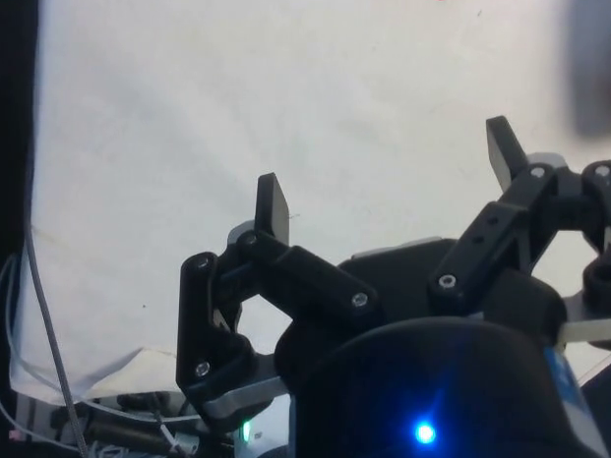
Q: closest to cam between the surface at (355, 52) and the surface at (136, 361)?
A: the surface at (355, 52)
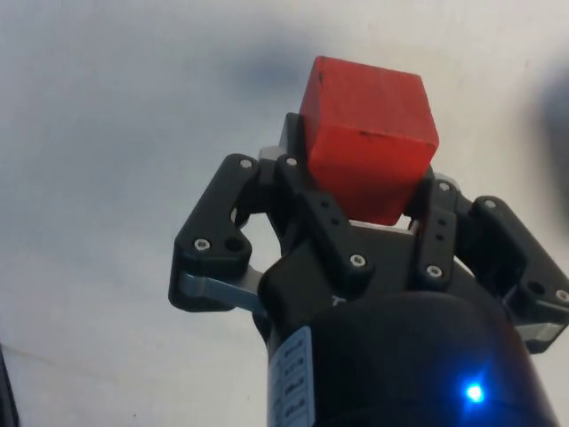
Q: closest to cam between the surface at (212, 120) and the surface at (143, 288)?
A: the surface at (212, 120)
